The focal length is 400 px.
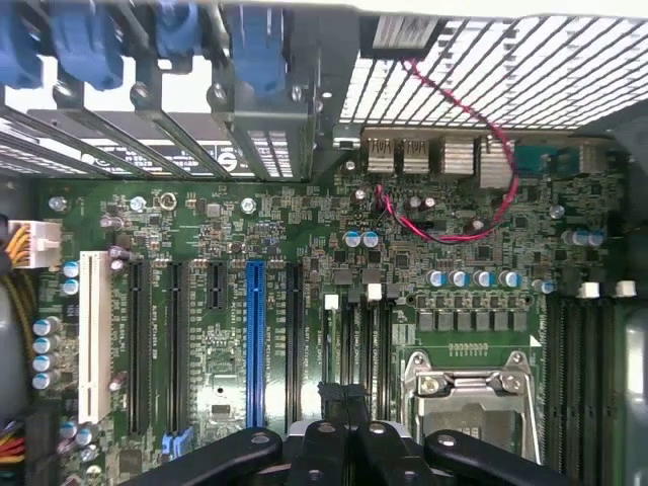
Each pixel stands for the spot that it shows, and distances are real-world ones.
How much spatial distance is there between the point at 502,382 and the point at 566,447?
0.05 metres

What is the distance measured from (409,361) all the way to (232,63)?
174 millimetres

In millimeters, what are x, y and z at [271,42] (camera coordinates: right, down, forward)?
(-12, -48, 93)

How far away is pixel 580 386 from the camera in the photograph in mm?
222

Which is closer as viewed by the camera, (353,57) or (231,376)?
(353,57)

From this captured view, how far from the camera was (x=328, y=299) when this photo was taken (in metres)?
0.20

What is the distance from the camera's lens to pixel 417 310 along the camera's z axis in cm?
21.9

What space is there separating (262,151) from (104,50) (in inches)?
2.44

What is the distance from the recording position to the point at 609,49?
110 millimetres

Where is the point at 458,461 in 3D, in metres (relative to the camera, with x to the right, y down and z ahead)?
(0.030, 0.047, 0.087)

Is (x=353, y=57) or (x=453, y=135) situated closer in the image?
(x=353, y=57)

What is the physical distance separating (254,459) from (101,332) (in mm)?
152

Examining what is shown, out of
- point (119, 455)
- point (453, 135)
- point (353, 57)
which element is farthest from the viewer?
point (119, 455)

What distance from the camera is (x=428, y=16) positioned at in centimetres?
7.1

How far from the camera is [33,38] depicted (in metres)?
0.10

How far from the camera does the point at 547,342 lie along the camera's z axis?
223 millimetres

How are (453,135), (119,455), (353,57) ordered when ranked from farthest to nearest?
(119,455) > (453,135) > (353,57)

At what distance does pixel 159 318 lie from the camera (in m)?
0.21

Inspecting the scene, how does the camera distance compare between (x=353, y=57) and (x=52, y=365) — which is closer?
(x=353, y=57)

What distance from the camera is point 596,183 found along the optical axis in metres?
0.23

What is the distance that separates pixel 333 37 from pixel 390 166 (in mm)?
105

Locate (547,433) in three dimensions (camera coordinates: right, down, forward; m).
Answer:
(0.125, 0.104, 0.221)

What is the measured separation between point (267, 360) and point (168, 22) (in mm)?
168
